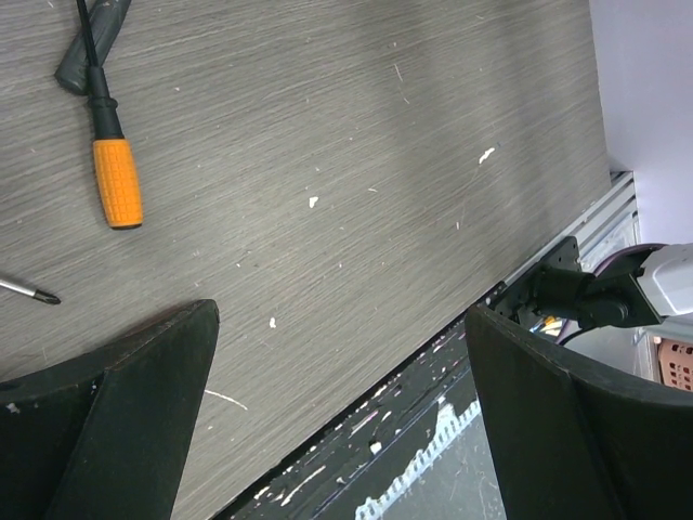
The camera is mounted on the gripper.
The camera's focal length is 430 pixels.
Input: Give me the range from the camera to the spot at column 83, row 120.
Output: Approximately 260 mm.
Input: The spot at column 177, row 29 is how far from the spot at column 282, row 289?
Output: Approximately 201 mm.
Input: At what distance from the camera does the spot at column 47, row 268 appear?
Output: Approximately 257 mm.
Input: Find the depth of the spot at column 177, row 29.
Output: Approximately 284 mm.
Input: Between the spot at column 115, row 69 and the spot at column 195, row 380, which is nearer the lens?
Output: The spot at column 195, row 380.
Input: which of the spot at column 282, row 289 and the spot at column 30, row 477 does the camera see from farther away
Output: The spot at column 282, row 289.
